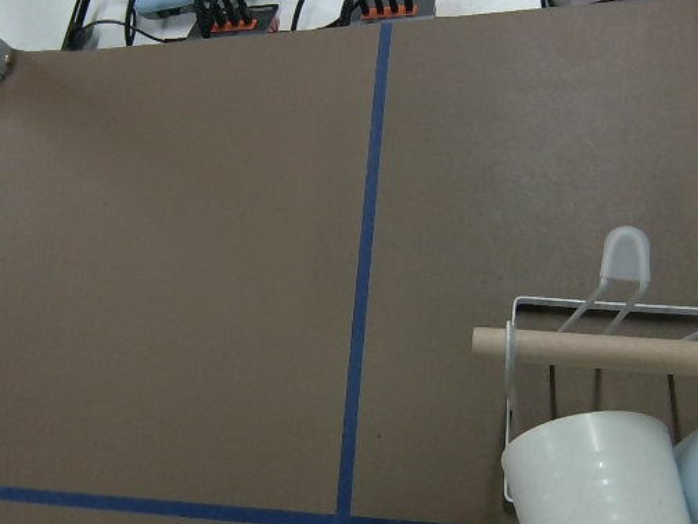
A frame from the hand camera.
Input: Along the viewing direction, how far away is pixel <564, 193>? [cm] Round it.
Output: approx. 46 centimeters
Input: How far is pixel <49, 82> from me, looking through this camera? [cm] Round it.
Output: approx. 62 centimeters
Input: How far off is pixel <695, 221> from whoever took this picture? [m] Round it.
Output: approx. 0.43 meters
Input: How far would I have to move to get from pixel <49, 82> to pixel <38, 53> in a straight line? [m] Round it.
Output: approx. 0.04 meters
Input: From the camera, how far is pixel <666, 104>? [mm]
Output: approx. 457 millimeters
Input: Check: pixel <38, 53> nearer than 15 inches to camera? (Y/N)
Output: N
